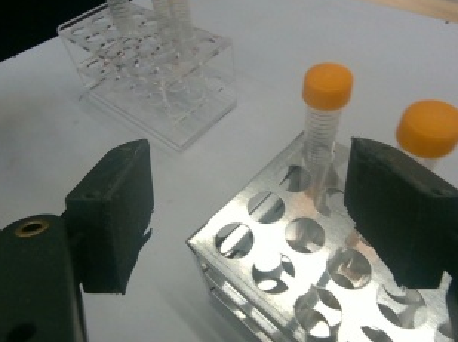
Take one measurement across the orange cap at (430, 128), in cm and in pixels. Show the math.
True span ≈ 2.2 cm
Endpoints: (422, 155), (440, 101)
Span in the image = √((440 - 422)² + (155 - 101)²) = 57 px
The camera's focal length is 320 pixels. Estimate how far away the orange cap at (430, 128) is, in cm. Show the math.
Distance from the camera = focal length × true span / span in the image = 320 × 2.2 / 57 = 12.4 cm
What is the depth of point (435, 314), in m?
0.124
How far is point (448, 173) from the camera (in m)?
0.252
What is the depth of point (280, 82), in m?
0.341
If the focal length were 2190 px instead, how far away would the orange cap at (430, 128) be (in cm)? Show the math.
Distance from the camera = focal length × true span / span in the image = 2190 × 2.2 / 57 = 84.5 cm
